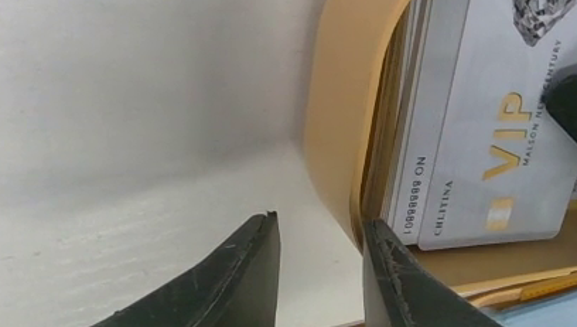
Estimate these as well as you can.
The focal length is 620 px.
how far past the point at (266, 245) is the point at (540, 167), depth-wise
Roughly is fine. Around 57 millimetres deeper.
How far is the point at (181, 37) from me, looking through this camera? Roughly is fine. The camera is 162 millimetres from the point at (181, 37).
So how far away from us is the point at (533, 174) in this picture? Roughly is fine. It's roughly 187 millimetres from the lens.
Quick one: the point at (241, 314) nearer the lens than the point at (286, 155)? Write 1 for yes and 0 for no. 1
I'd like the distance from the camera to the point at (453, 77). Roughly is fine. Roughly 162 millimetres.
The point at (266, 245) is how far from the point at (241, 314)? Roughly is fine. Just about 31 millimetres.
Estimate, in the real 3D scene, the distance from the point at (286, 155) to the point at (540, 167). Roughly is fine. Somewhere around 80 millimetres.
